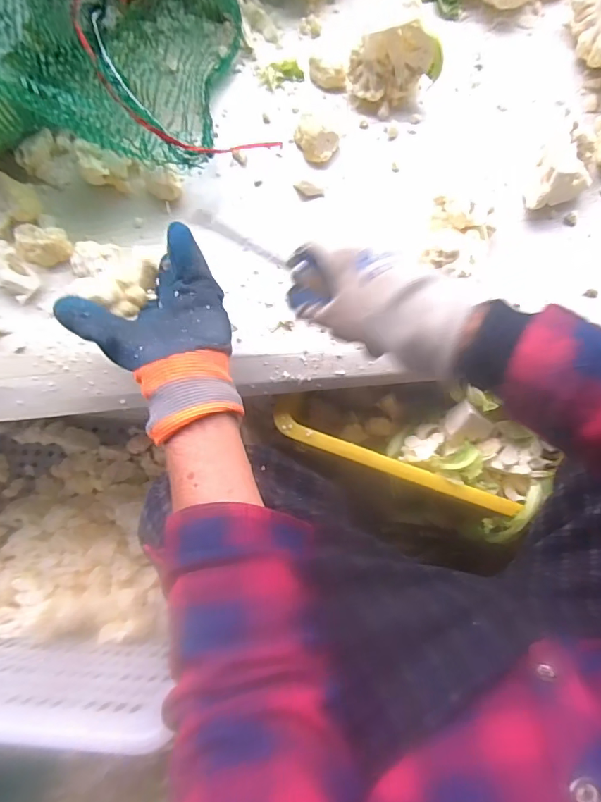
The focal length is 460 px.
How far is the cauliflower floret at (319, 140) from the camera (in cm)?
49.1
